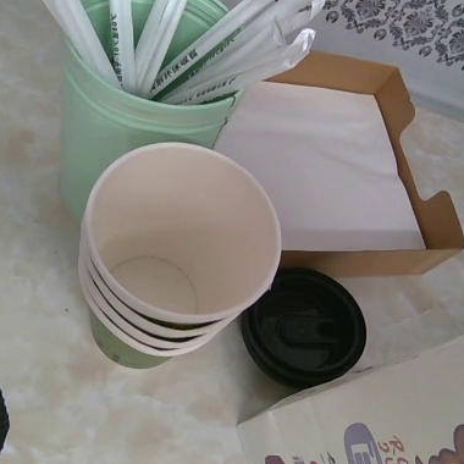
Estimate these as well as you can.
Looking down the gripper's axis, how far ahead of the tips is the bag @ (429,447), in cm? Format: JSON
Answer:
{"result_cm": 5.0}
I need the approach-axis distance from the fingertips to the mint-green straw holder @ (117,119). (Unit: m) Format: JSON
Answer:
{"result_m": 0.179}
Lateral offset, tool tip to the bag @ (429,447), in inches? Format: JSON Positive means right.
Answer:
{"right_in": 2.7}
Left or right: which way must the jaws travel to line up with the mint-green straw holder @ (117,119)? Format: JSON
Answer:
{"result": "left"}
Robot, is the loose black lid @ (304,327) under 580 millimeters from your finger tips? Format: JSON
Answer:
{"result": true}
